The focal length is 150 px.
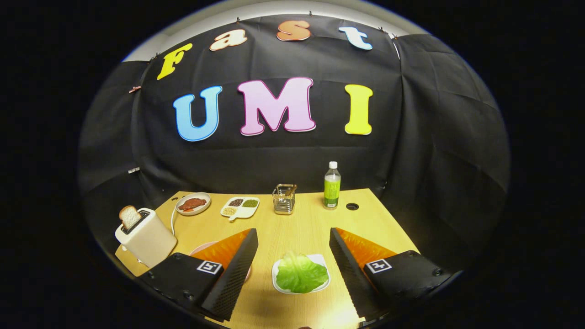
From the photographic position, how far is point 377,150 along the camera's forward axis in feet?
2.547

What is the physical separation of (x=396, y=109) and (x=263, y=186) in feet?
3.094

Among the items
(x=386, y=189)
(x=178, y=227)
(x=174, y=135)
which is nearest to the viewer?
(x=178, y=227)

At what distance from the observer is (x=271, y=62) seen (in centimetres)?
55.9

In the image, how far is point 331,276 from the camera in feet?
0.930

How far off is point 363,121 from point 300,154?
40.0 cm

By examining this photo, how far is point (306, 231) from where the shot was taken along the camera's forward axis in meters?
0.477

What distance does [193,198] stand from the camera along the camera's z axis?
675 millimetres

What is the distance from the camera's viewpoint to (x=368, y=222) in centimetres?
48.6

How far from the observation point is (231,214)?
56.2 cm

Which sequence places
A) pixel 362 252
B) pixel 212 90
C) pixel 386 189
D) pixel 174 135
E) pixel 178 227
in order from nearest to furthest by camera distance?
1. pixel 362 252
2. pixel 178 227
3. pixel 212 90
4. pixel 174 135
5. pixel 386 189

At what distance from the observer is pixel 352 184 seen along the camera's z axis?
2.765 feet

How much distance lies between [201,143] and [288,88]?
1.852 feet

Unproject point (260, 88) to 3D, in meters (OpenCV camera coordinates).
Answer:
(-0.176, -0.459, 0.612)

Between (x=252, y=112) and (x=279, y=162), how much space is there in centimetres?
32.6

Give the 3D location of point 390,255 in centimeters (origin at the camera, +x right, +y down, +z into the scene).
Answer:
(7.1, 7.3, 7.8)

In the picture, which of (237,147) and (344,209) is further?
(237,147)

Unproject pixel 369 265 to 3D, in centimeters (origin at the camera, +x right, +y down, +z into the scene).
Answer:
(4.5, 6.6, 6.6)

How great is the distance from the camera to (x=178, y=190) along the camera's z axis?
2.657 feet

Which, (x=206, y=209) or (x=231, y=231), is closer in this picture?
(x=231, y=231)

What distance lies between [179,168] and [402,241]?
1207mm

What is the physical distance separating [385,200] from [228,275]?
42.68 inches

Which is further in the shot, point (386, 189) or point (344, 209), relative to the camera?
point (386, 189)
